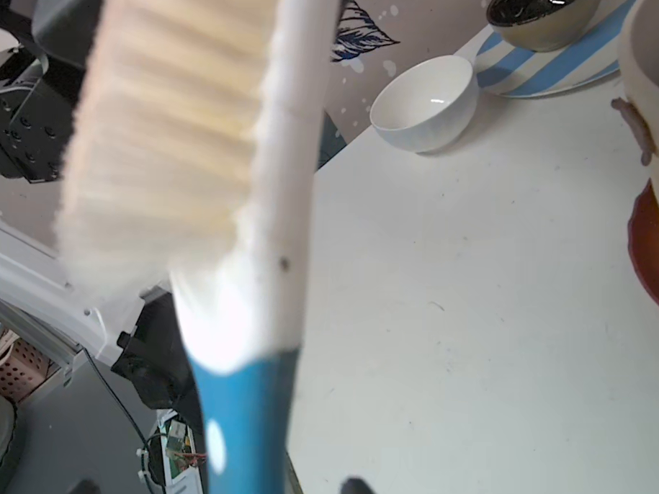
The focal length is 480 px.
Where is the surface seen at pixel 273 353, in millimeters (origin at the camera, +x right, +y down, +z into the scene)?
(-8, 13, 64)

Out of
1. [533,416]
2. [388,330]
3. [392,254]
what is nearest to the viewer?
[533,416]

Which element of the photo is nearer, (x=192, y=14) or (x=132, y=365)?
(x=192, y=14)

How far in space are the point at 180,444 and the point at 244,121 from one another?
0.510 metres

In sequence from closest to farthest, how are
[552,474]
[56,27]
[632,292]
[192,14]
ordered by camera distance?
[192,14]
[56,27]
[552,474]
[632,292]

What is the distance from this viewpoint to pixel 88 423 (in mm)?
615

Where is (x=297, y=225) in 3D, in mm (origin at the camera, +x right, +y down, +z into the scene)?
(-5, -3, 63)

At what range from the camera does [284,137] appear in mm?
62

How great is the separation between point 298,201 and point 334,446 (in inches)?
16.13

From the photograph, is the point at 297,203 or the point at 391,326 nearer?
the point at 297,203

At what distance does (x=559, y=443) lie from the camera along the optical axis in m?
0.367

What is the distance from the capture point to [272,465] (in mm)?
66

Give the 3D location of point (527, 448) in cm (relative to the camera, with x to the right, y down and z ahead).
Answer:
(12.6, 12.6, 37.3)

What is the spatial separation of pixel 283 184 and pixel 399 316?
1.442ft

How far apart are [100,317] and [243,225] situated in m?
0.395

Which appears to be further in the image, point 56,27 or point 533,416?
point 533,416

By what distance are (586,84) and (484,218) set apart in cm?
17.4

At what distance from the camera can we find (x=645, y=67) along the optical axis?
32.8 cm

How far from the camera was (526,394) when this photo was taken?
15.61 inches

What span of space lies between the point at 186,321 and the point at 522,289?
0.423 m

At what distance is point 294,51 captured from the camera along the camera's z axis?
6.3 centimetres

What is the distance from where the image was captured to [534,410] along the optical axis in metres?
0.387

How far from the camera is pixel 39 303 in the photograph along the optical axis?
369 millimetres
